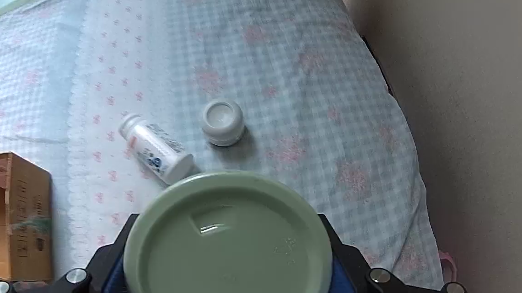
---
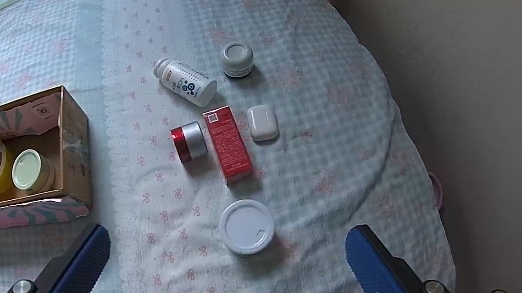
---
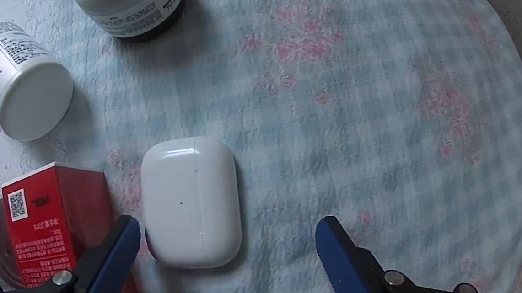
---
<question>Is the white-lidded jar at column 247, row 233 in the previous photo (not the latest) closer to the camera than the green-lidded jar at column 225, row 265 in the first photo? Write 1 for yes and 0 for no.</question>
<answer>0</answer>
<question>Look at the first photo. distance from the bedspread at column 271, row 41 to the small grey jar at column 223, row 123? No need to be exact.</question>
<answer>~7 in</answer>
